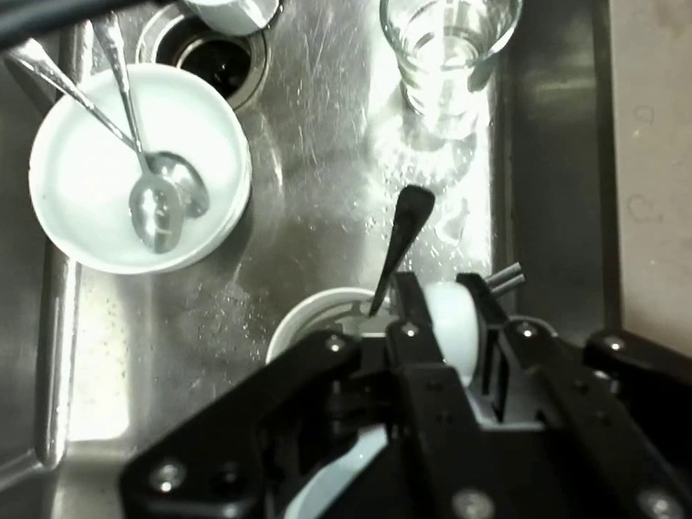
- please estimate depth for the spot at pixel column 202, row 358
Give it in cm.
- About 44.4 cm
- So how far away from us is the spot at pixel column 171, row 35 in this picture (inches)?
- About 18.5 in
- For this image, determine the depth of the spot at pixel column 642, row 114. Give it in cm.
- About 24.4 cm
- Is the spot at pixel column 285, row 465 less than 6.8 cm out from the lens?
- Nope
